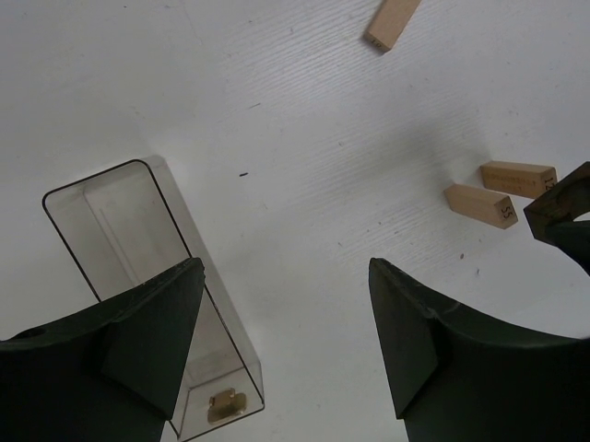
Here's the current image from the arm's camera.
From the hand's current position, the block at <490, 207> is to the right.
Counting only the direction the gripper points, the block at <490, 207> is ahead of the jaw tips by 10.9 cm.
